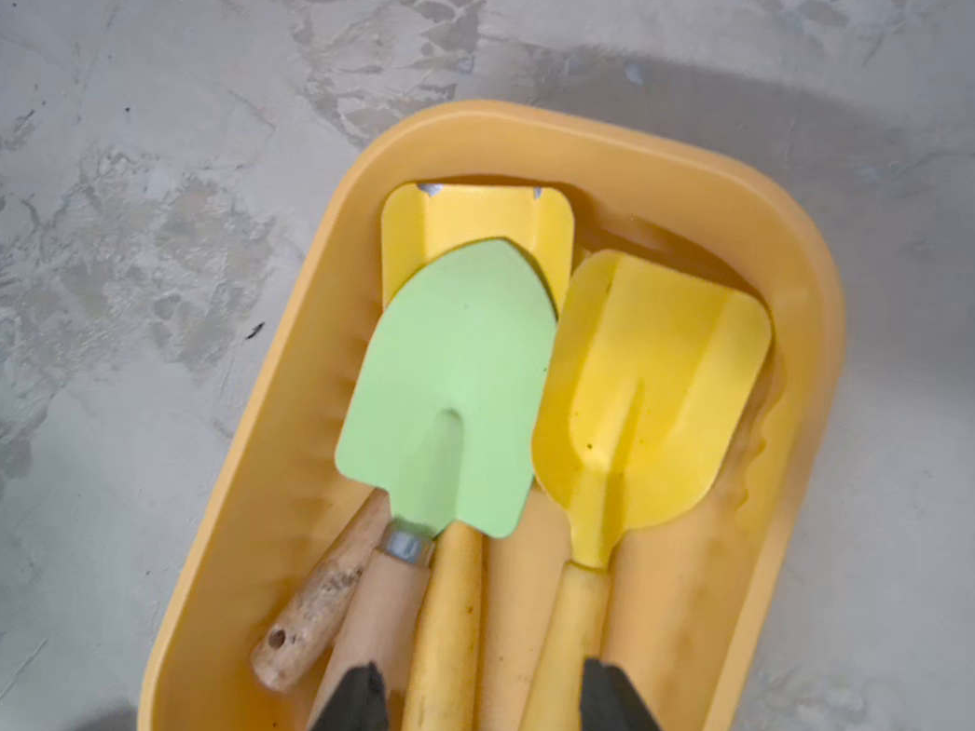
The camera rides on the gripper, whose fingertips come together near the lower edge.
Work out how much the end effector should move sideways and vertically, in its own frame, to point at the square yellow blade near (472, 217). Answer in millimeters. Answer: Go 4mm left and 23mm up.
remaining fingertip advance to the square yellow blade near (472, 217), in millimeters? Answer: About 170mm along the axis.
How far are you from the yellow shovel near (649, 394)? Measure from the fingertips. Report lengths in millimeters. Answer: 148mm away.
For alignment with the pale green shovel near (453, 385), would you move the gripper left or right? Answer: The pale green shovel near (453, 385)? left.
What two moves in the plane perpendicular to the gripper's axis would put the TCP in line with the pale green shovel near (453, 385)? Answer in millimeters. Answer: Move the gripper 10mm left and 28mm down.
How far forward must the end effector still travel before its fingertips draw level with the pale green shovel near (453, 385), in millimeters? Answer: The pale green shovel near (453, 385): 141mm.
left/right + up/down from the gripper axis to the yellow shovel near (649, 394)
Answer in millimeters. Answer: Go 60mm right and 26mm down.
